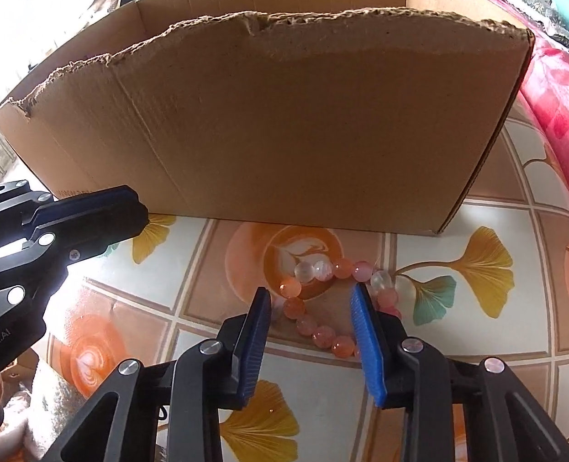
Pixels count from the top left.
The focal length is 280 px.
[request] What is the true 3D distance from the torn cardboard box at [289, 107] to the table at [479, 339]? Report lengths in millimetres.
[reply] 131 mm or so.
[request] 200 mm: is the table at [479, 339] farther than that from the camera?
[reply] Nope
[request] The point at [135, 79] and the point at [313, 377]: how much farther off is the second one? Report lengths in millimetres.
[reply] Approximately 31 mm.
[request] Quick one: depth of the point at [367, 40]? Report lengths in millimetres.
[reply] 59 mm from the camera.
